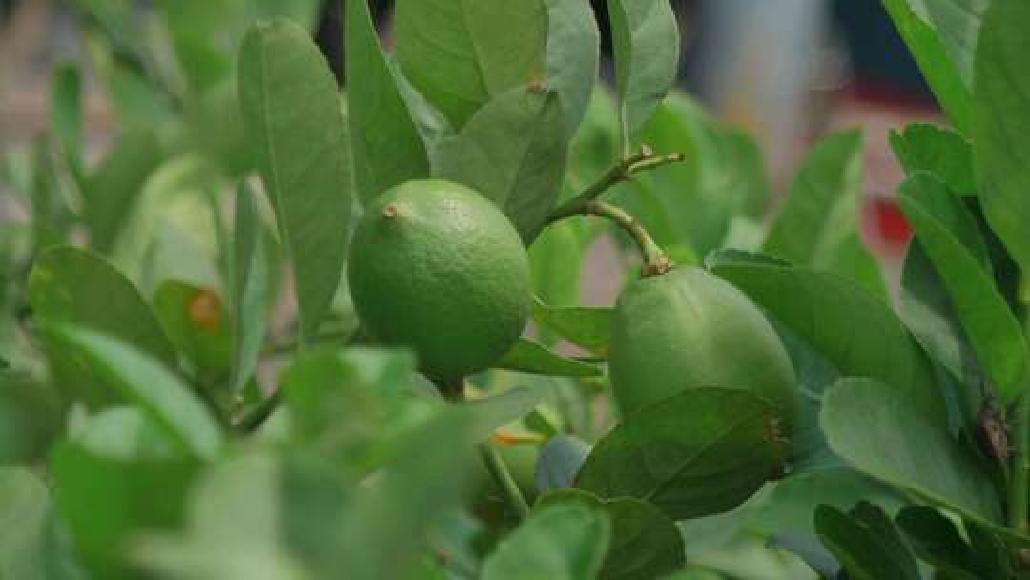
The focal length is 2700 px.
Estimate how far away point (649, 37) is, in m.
0.715
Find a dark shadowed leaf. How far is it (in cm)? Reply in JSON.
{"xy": [300, 157], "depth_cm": 68.0}
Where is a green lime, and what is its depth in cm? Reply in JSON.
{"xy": [441, 277], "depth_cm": 65.2}
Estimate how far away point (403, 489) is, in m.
0.464
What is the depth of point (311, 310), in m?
0.701
